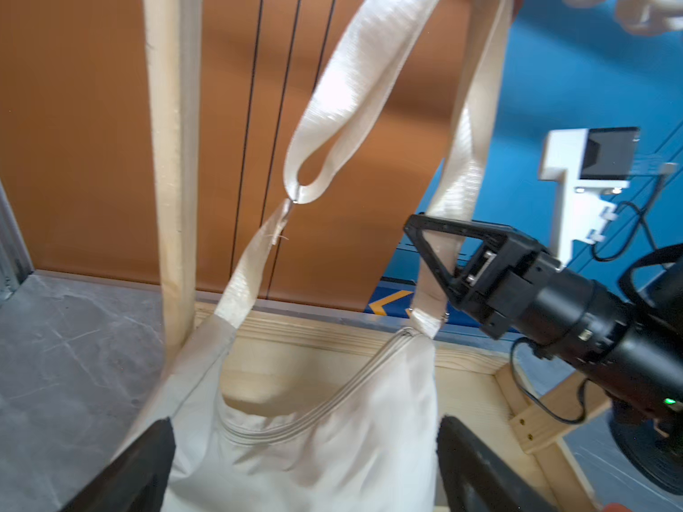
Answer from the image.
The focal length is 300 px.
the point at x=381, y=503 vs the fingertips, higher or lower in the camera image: lower
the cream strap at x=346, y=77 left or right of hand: right
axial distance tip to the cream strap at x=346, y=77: 5.3 inches
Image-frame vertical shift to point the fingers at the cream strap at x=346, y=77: up
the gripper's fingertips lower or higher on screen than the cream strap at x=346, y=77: lower
